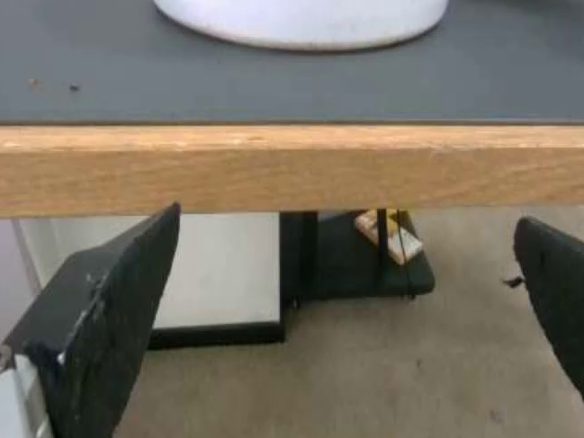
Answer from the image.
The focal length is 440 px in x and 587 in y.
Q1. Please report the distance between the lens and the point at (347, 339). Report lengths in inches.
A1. Approximately 44.3 inches

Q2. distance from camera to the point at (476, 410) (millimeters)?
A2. Approximately 978 millimeters

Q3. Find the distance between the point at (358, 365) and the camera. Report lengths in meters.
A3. Approximately 1.064 meters

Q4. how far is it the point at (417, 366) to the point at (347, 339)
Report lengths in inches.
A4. Approximately 7.1 inches

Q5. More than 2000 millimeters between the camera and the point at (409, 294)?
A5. Nope

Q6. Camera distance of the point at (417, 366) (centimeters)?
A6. Approximately 106.5 centimeters

